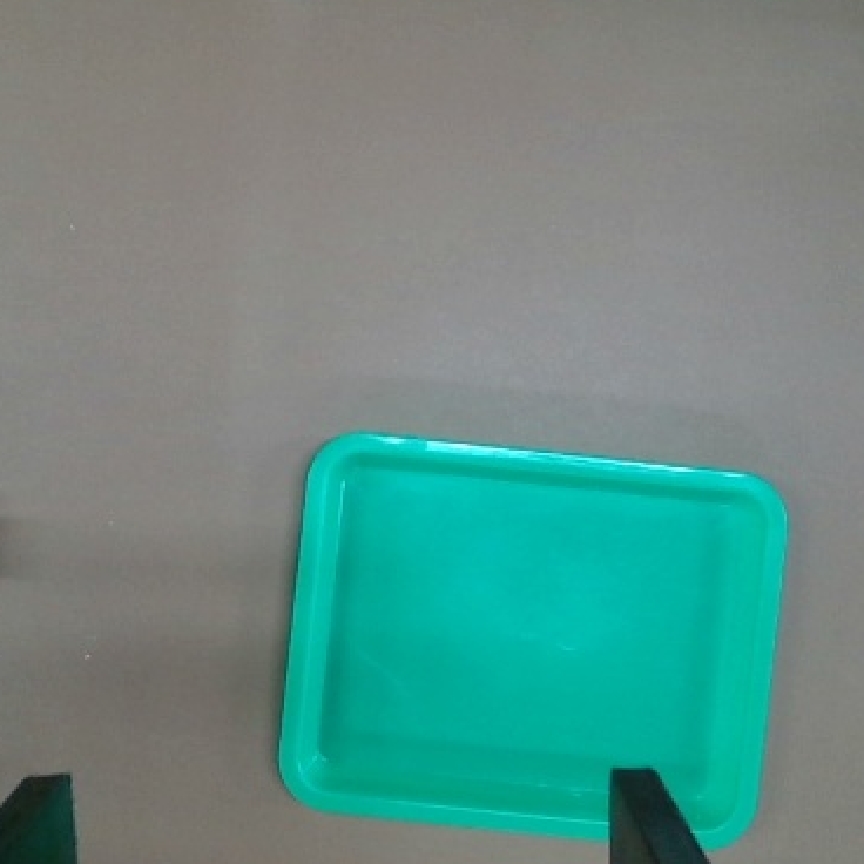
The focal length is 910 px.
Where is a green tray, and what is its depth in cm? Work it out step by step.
Position in the image: (524, 623)
Opposite edges: (295, 616), (771, 667)
Size in the image = sqrt((771 - 295)**2 + (667 - 616)**2) = 479 px
True size ~ 33.2 cm
Depth = focal length * true size / size in the image = 910 * 33.2 / 479 = 63.1 cm
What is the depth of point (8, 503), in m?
0.653
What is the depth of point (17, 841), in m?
0.127
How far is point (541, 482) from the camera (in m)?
0.648
